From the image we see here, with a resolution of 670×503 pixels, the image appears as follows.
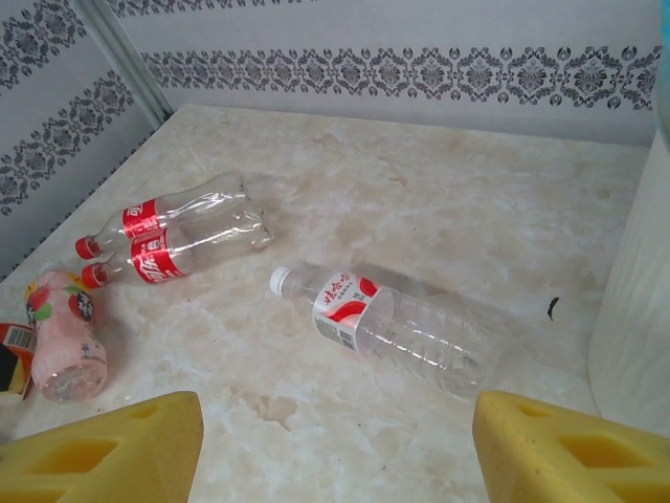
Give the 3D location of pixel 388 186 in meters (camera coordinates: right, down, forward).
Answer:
(0.068, -0.089, 0.525)

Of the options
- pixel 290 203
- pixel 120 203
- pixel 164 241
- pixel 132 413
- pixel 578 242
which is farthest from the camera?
pixel 120 203

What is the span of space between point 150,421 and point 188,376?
0.39 m

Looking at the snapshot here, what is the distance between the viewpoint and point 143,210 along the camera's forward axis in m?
0.52

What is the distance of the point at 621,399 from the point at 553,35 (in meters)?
0.37

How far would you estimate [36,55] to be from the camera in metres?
0.64

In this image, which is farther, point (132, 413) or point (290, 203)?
point (290, 203)

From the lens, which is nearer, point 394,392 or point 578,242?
point 394,392

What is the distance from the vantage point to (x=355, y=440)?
349 mm

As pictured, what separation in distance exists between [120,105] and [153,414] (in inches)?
33.83

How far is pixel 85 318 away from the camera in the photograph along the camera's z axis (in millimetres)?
462

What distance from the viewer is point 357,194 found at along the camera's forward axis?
53.0cm

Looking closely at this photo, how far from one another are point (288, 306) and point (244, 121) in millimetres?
402

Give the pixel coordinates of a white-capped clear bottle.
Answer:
[387, 321]

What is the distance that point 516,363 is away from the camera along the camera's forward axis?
13.93 inches

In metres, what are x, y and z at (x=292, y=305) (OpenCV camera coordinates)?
(-0.047, 0.054, 0.451)

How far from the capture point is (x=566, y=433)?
70 millimetres

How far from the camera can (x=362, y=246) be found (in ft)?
1.56
